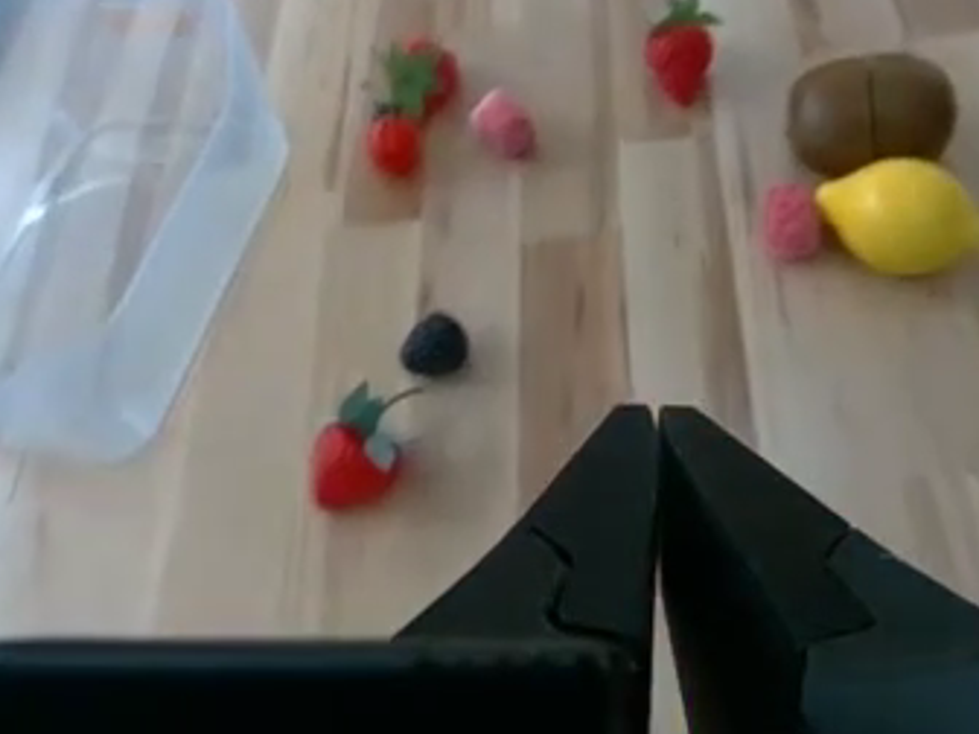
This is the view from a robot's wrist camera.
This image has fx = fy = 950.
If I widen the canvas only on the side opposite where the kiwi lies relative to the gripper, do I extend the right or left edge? Left
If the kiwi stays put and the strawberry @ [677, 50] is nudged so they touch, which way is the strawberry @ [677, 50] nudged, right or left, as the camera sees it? Right
